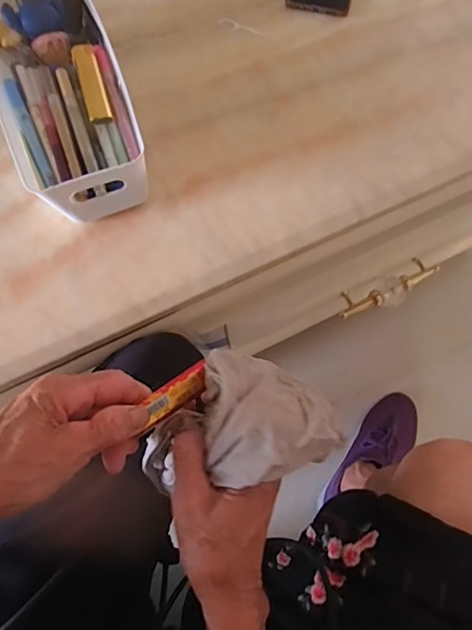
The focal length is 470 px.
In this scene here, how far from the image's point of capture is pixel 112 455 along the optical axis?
0.310 meters

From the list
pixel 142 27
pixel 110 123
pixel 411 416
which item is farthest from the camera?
pixel 411 416

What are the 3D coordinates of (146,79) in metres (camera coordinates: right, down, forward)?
(-0.099, -0.260, 0.506)

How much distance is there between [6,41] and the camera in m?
0.431

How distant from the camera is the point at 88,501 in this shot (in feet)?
1.197

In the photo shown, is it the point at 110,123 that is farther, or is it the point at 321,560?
the point at 110,123

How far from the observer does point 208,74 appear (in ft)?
1.684

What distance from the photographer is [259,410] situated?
296 millimetres

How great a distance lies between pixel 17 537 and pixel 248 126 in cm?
42.2

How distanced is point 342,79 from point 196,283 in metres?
0.289

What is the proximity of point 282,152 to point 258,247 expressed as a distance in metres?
0.112

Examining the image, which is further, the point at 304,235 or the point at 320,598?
the point at 304,235

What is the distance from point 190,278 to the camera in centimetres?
43.8

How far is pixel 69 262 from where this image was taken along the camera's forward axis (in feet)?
1.475

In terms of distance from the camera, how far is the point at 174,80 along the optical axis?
510mm

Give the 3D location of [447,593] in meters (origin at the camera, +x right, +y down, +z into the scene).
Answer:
(0.139, 0.182, 0.309)

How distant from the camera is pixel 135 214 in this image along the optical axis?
463 mm

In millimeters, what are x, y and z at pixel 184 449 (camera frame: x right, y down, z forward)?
(-33, 86, 308)

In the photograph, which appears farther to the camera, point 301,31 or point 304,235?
point 301,31

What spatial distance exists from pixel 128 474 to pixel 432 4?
0.610 m

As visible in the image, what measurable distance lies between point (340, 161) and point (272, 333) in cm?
35.0

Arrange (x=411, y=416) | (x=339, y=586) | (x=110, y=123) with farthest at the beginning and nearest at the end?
(x=411, y=416)
(x=110, y=123)
(x=339, y=586)

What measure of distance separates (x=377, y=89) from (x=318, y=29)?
0.348 ft
